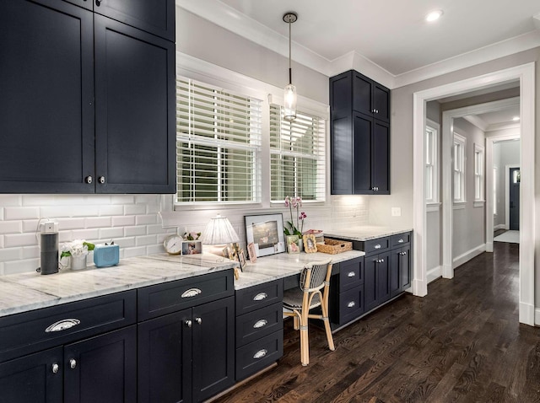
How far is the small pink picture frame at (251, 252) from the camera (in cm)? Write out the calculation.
Opposite edges: (250, 242), (253, 263)
Actual size ≈ 18.4 cm
Size in the image = √((253 - 250)² + (263 - 242)²) = 21 px
Focal length ≈ 310 px
Distance from the camera = focal length · actual size / size in the image = 310 · 18.4 / 21 = 271.6 cm
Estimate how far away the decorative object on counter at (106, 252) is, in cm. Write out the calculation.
Opposite edges: (106, 243), (106, 267)
Actual size ≈ 15.6 cm
Size in the image = 267 - 243 = 24 px
Distance from the camera = focal length · actual size / size in the image = 310 · 15.6 / 24 = 201.5 cm
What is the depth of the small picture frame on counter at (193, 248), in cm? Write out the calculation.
Opposite edges: (181, 247), (202, 247)
Actual size ≈ 15.7 cm
Size in the image = 202 - 181 = 21 px
Distance from the camera = focal length · actual size / size in the image = 310 · 15.7 / 21 = 231.8 cm
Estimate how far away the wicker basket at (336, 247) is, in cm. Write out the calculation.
Opposite edges: (316, 243), (352, 249)
Actual size ≈ 38.6 cm
Size in the image = √((352 - 316)² + (249 - 243)²) = 36 px
Distance from the camera = focal length · actual size / size in the image = 310 · 38.6 / 36 = 332.4 cm
